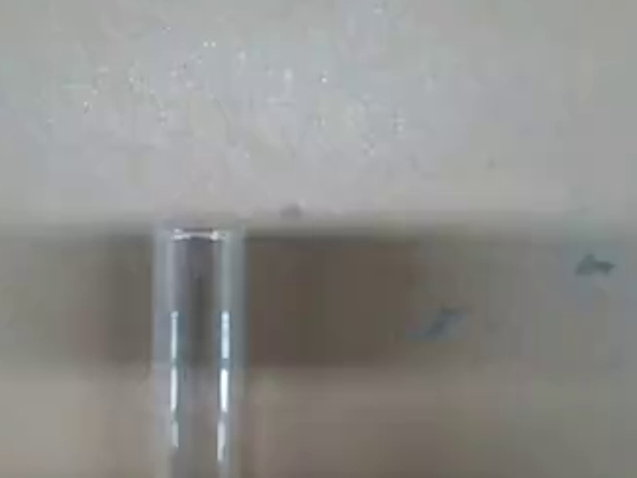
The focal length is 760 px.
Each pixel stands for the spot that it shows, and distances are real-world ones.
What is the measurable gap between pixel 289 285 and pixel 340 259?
0.037 ft

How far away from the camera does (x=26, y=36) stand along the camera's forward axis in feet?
0.480

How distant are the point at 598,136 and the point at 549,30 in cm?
2.2

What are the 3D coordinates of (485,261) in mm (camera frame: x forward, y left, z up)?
(151, -32, -5)

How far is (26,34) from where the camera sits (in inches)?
5.76

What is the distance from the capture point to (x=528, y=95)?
0.494 feet

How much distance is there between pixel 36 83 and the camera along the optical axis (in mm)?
147

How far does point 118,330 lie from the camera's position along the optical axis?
149 millimetres

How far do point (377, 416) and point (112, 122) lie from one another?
0.078m

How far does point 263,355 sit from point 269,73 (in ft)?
0.180

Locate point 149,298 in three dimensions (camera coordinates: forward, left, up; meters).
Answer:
(0.149, 0.034, -0.012)

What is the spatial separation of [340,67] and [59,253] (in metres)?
0.065

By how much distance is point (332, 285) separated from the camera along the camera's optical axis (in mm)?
150

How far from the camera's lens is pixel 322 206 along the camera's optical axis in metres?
0.150

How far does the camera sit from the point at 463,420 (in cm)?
15.2

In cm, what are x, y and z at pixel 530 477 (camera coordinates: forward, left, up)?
(15.3, -4.3, -4.8)

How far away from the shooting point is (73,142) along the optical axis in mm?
147

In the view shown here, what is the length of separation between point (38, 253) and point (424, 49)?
0.278ft
